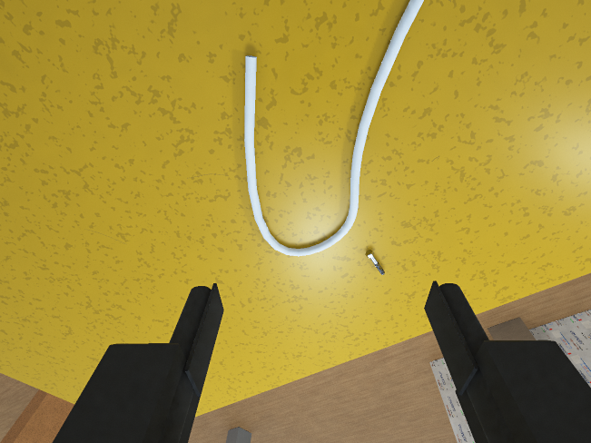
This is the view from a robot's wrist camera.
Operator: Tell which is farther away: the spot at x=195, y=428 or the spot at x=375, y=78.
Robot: The spot at x=195, y=428
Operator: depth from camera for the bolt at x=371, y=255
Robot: About 24.4 cm
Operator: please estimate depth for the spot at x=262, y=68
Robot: About 17.5 cm
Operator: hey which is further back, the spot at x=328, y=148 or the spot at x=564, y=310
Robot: The spot at x=564, y=310
